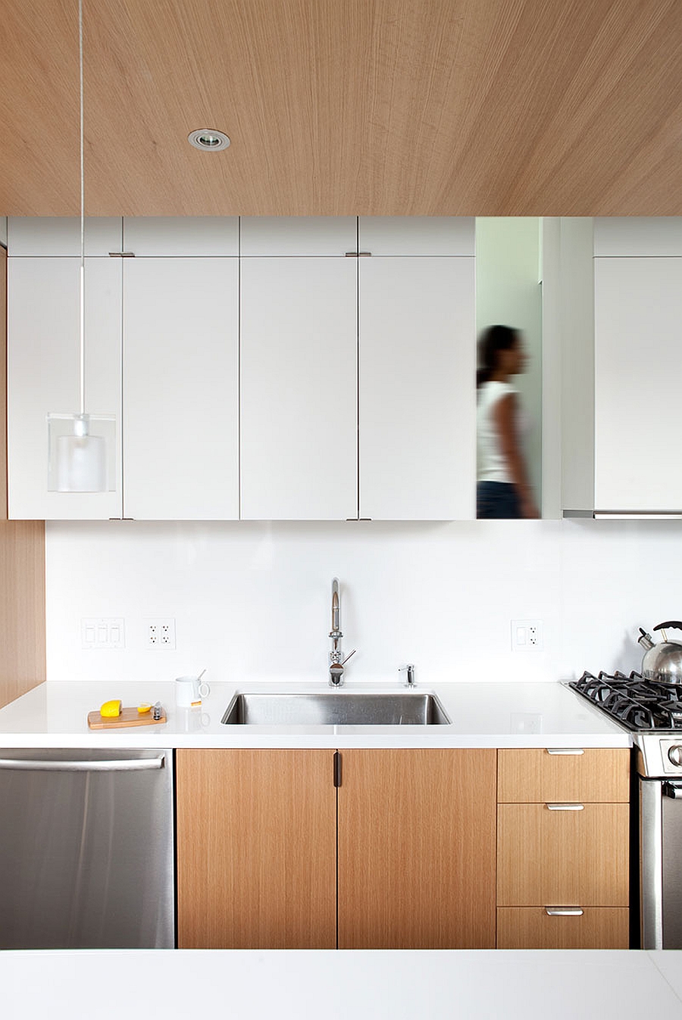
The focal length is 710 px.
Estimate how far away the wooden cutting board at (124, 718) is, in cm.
210.2
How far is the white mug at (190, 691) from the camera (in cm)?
225.8
